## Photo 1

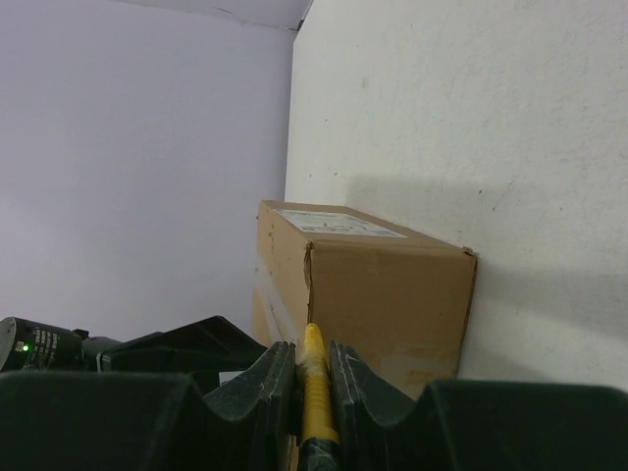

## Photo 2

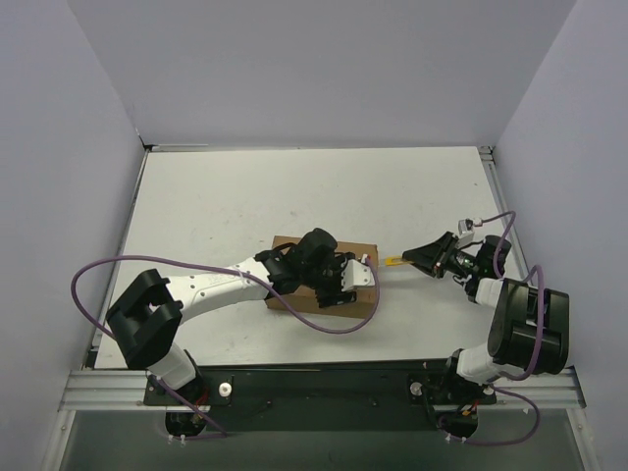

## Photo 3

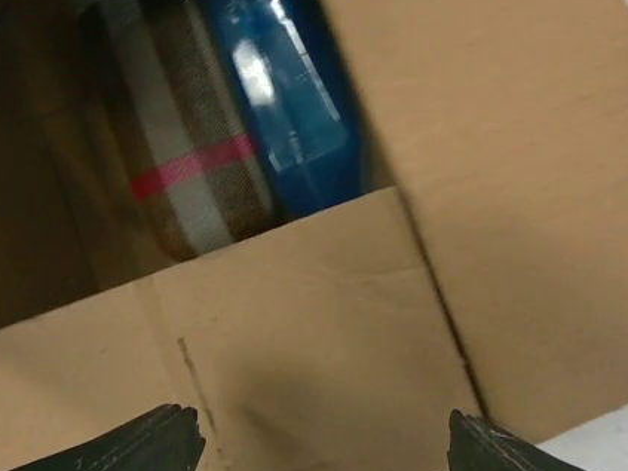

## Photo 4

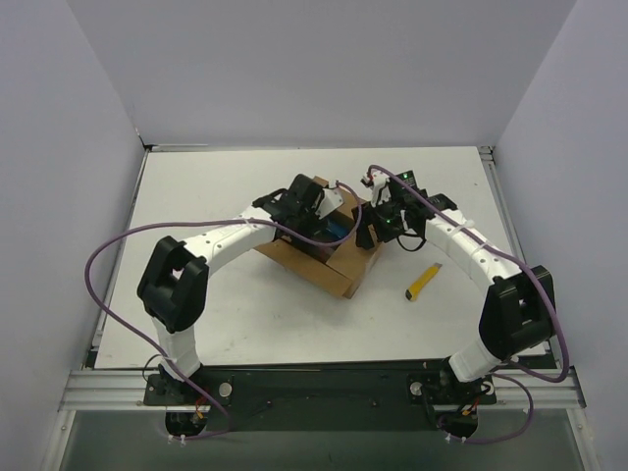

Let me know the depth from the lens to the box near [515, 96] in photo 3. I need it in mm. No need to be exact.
About 151 millimetres

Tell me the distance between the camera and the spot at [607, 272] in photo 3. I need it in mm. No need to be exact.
About 151 millimetres

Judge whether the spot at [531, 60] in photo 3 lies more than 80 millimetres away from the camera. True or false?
True

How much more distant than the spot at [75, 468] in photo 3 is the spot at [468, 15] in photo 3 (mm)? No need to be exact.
About 62 millimetres

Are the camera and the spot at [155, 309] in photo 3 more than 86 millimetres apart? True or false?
True

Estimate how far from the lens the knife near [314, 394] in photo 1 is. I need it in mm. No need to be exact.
About 103 millimetres

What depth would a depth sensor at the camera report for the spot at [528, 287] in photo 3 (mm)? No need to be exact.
About 153 millimetres

